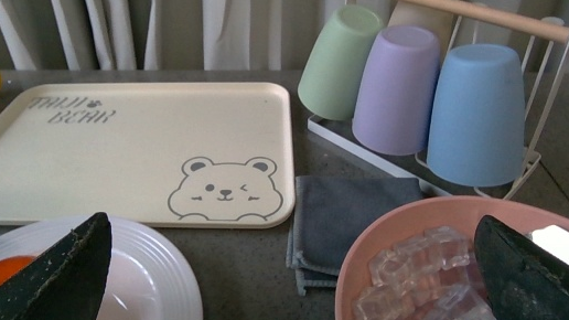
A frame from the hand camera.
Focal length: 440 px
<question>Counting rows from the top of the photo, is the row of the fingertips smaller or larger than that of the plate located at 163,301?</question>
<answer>smaller</answer>
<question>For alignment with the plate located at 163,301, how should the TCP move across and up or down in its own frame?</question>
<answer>7.7 cm left; 20.2 cm down</answer>
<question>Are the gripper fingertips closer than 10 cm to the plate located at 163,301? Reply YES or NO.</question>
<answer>NO</answer>
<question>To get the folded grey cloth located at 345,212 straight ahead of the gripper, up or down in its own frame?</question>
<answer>down</answer>
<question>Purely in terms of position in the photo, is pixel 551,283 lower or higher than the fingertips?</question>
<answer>lower</answer>
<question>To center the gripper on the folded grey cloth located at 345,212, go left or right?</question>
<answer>right</answer>
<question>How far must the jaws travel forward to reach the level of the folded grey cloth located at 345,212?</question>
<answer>23.7 cm</answer>
